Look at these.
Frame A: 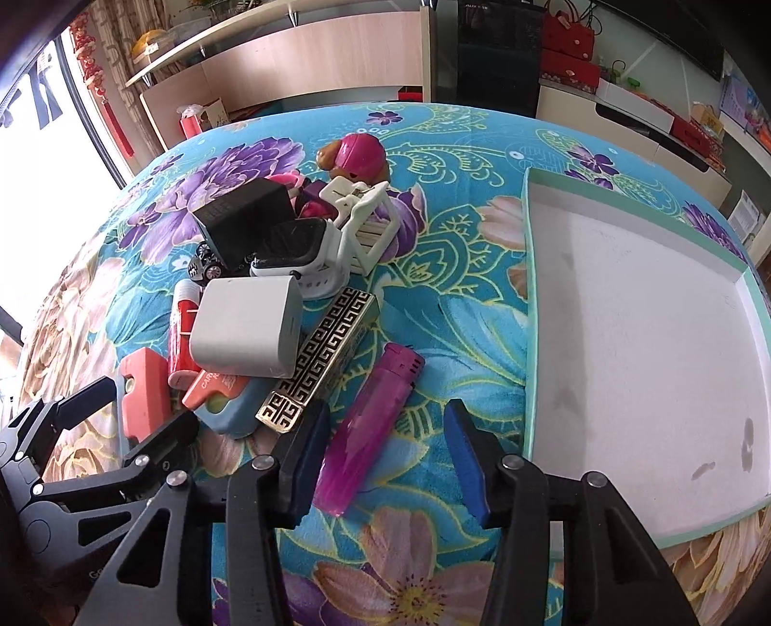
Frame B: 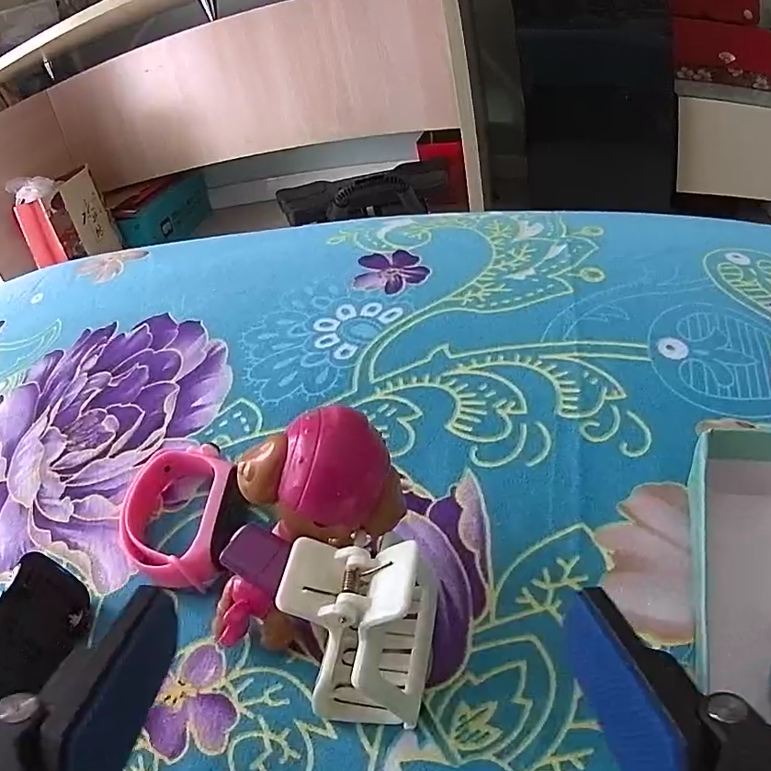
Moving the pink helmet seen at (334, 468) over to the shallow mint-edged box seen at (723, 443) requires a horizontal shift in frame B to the right.
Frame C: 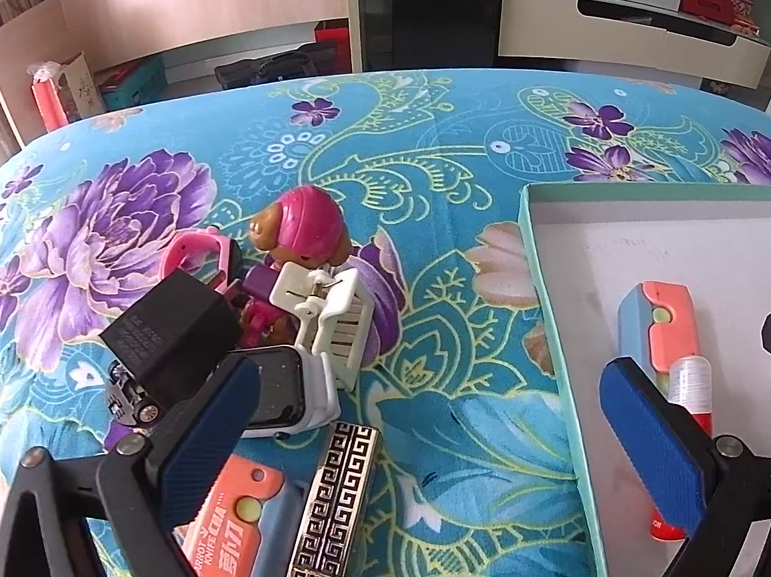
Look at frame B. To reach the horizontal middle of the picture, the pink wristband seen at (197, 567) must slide right.
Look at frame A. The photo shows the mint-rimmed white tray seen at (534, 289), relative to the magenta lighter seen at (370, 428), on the right.
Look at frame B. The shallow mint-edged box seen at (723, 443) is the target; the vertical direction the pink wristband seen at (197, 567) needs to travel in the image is up.
